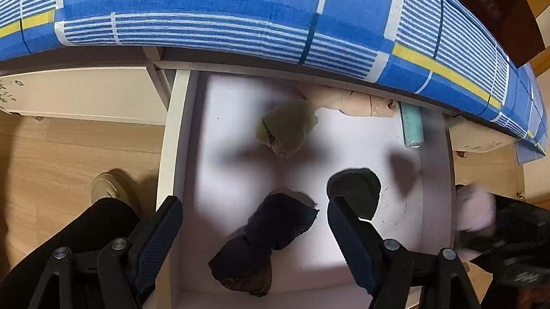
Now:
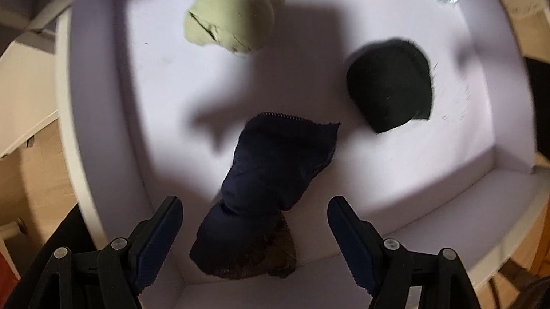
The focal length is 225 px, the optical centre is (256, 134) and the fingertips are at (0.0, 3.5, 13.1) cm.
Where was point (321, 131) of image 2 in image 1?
[308, 212]
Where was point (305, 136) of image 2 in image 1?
[299, 212]
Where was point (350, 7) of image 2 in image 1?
[346, 143]
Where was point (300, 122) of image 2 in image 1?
[299, 203]
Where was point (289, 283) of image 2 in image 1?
[262, 301]
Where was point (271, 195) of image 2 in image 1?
[273, 239]
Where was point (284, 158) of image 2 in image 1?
[285, 222]
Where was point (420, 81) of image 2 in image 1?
[370, 198]
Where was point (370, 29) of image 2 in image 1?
[353, 159]
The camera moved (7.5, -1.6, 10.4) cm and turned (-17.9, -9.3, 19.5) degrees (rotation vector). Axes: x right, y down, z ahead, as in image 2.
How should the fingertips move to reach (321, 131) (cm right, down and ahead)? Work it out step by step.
Same point in image 1: (308, 212)
Lens distortion: too large to triangulate
Depth by eye ~ 15.7 cm
Right of the camera ~ 4.7 cm
Down from the camera ~ -0.2 cm
From the fingertips = (right, down, depth) - fingertips = (4.7, -0.2, 15.7) - (0.0, 3.5, 13.1) = (4.7, -3.7, 2.6) cm
Would closing now pinch that exact spot? no
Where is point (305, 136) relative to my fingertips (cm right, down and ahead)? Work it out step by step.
Same point in image 1: (299, 212)
Lens distortion: too large to triangulate
Depth by eye ~ 15.6 cm
Right of the camera = (x - centre x) * depth / focal length = (305 - 256) * 15.6 / 225 = 3.4 cm
Down from the camera = (y - centre y) * depth / focal length = (136 - 134) * 15.6 / 225 = 0.1 cm
From the fingertips = (right, down, depth) - fingertips = (3.4, 0.1, 15.6) - (0.0, 3.5, 13.1) = (3.4, -3.4, 2.5) cm
Would closing now pinch that exact spot? no
